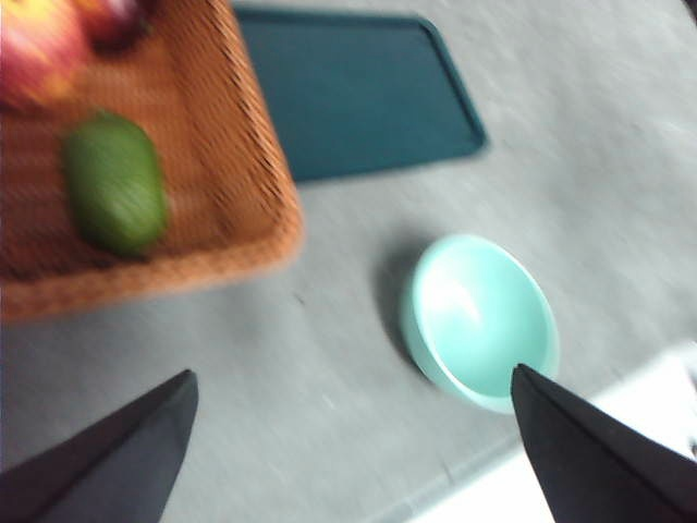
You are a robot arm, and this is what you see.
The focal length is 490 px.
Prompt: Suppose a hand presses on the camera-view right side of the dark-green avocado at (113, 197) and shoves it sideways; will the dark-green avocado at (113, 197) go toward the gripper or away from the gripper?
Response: away from the gripper

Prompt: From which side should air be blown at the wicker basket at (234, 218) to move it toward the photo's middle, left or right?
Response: left

